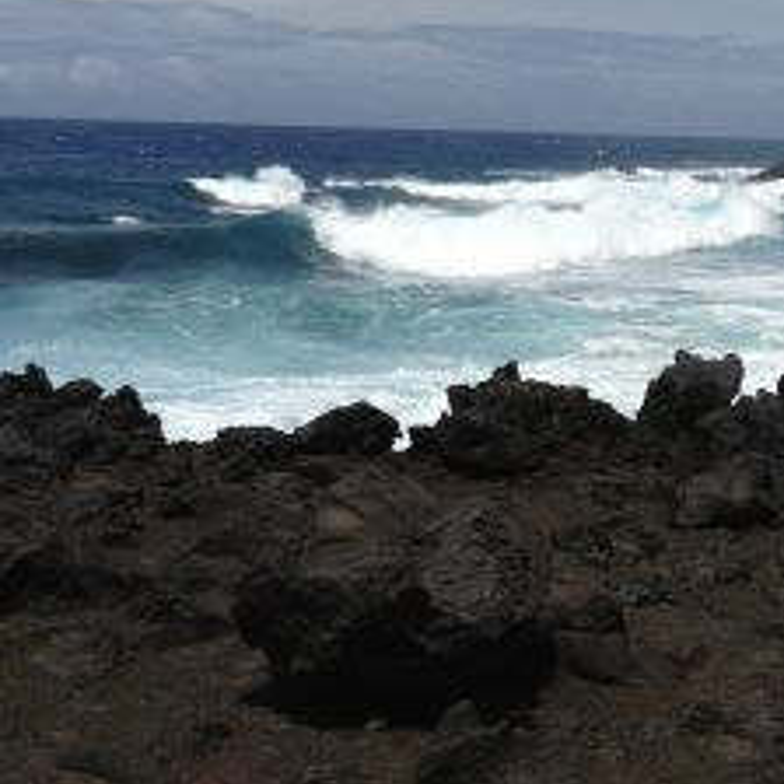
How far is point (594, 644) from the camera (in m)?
6.102
